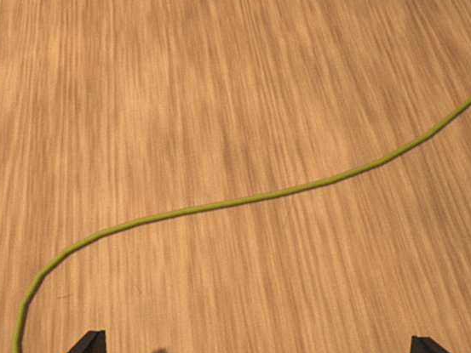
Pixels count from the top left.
1. by how far is point (8, 163) above or below the gripper axis in the wrist cam image
[A] down 5.5 centimetres [B] up 5.5 centimetres
[B] up 5.5 centimetres
2. in my own camera frame should I move up or down so I'm pointing straight at point (264, 209)
[A] up [B] down
[A] up
3. How far past the fingertips, in the pointing direction, is point (264, 209)?
[A] 6.3 centimetres [B] 25.2 centimetres [C] 12.6 centimetres [D] 3.1 centimetres
[A] 6.3 centimetres
4. Need depth of point (8, 163) from the camera.
[A] 10.4 centimetres [B] 48.4 centimetres [C] 22.5 centimetres [D] 4.8 centimetres
[C] 22.5 centimetres
5. Relative to the gripper, how far over to the left or right is point (264, 209)?
right 0.7 centimetres
6. Tell me whether point (8, 163) sits left of the fingers.
[A] Yes [B] No
[A] Yes
